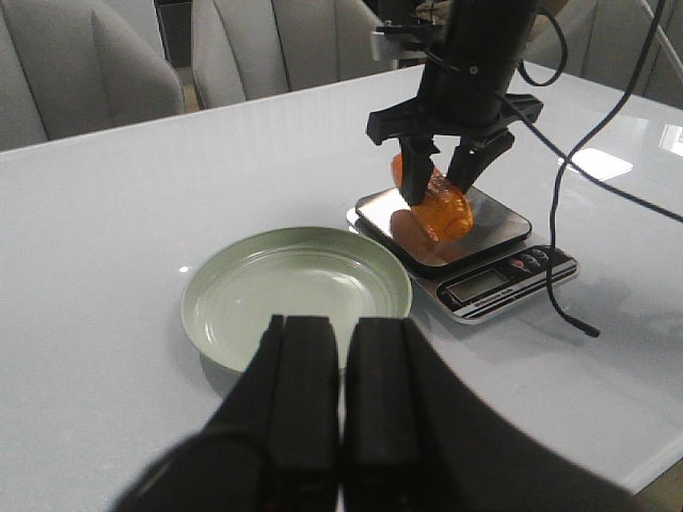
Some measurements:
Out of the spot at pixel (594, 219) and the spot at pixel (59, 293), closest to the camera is the spot at pixel (59, 293).
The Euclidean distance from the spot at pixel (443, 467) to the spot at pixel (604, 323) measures 0.440 m.
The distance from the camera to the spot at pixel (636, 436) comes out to 0.361 m.
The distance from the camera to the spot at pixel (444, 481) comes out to 0.067 m.
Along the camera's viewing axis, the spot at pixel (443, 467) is 0.068 m out.
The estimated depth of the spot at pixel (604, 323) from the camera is 0.451 m.
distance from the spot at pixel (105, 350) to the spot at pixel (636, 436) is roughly 0.408 m
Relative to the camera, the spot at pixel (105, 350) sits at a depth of 0.438 m.
